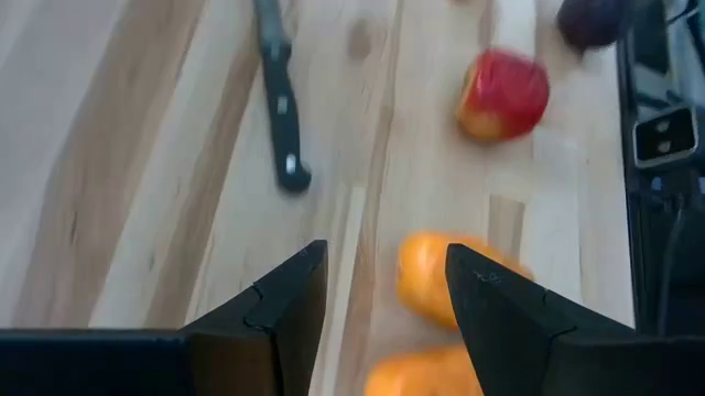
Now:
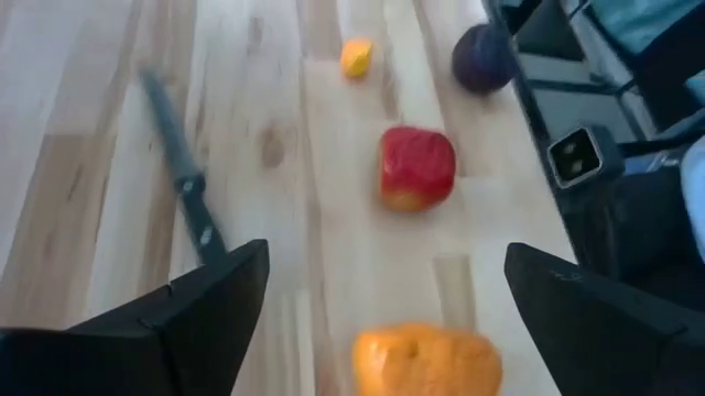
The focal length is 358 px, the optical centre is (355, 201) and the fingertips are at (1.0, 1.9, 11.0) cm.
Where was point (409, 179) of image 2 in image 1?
[498, 102]
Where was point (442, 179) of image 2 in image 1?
[532, 111]
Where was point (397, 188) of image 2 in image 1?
[483, 108]
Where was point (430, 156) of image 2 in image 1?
[526, 84]
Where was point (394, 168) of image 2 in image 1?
[487, 87]
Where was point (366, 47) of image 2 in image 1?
out of view
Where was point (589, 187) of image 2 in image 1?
[669, 171]
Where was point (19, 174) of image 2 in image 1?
out of view
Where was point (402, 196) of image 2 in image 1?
[485, 118]
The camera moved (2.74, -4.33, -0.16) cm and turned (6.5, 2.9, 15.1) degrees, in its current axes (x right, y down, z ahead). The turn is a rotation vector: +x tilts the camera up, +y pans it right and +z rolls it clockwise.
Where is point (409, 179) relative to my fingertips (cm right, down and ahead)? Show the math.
In image 1: (498, 102)
Lens distortion: small
Corrected for the turn = (498, 102) rotated by (-6.5, -2.9, -15.1) degrees = (450, 116)
Disparity in y = 116 - 179 = -63 px
Pixels from centre = 116 - 201 = -85 px
Depth = (focal length * move down - pixels from centre * move ahead) / disparity = (358 * (-4.33) - (-85) * (-0.16)) / (-63) = (-1550.14 - 13.6) / (-63) = -1563.74 / (-63) = 24.8 cm
Right of the camera = (x - centre x) * depth / focal length = (409 - 355) * 24.8 / 358 = 3.7 cm
Down from the camera = (y - centre y) * depth / focal length = (179 - 201) * 24.8 / 358 = -1.5 cm
Offset = (right, down, depth) - fingertips = (3.7, -1.5, 24.8) - (1.0, 1.9, 11.0) = (2.7, -3.4, 13.8) cm
If I closed now, would that point be between the fingertips? no
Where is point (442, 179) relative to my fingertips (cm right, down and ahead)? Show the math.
In image 1: (532, 111)
Lens distortion: small
Corrected for the turn = (532, 111) rotated by (-6.5, -2.9, -15.1) degrees = (483, 116)
Disparity in y = 116 - 179 = -63 px
Pixels from centre = 116 - 201 = -85 px
Depth = (focal length * move down - pixels from centre * move ahead) / disparity = (358 * (-4.33) - (-85) * (-0.16)) / (-63) = (-1550.14 - 13.6) / (-63) = -1563.74 / (-63) = 24.8 cm
Right of the camera = (x - centre x) * depth / focal length = (442 - 355) * 24.8 / 358 = 6.0 cm
Down from the camera = (y - centre y) * depth / focal length = (179 - 201) * 24.8 / 358 = -1.5 cm
Offset = (right, down, depth) - fingertips = (6.0, -1.5, 24.8) - (1.0, 1.9, 11.0) = (5.0, -3.4, 13.8) cm
If I closed now, would that point be between the fingertips? no
